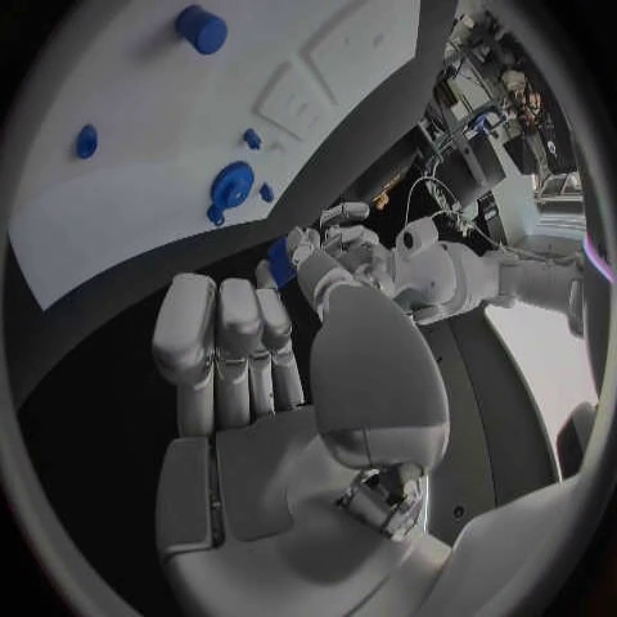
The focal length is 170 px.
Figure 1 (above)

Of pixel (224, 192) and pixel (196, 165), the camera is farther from pixel (224, 192).
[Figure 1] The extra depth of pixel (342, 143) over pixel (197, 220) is 3.9 inches.
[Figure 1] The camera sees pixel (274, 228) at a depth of 18.4 inches.
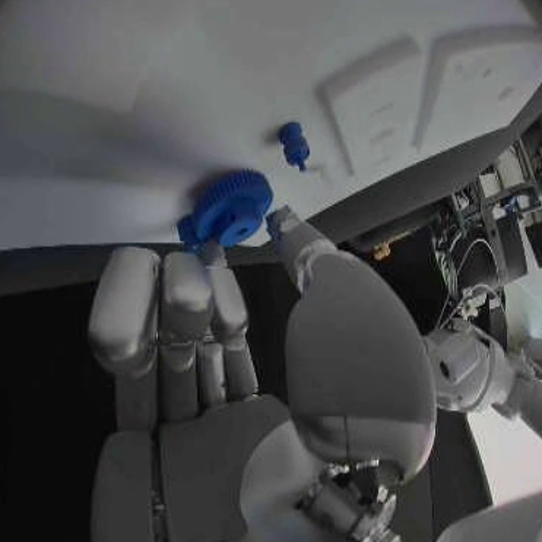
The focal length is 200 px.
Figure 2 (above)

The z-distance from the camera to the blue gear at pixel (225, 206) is 4.8 inches.
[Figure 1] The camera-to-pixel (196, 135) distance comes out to 4.1 inches.
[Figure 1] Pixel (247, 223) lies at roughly 12.9 inches from the camera.
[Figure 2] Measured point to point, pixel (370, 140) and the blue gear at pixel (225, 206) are 4.1 inches apart.
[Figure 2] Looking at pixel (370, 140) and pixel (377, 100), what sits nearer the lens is pixel (377, 100).
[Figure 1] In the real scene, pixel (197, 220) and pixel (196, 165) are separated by 3.1 inches, point to point.
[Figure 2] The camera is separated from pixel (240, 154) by 4.1 inches.
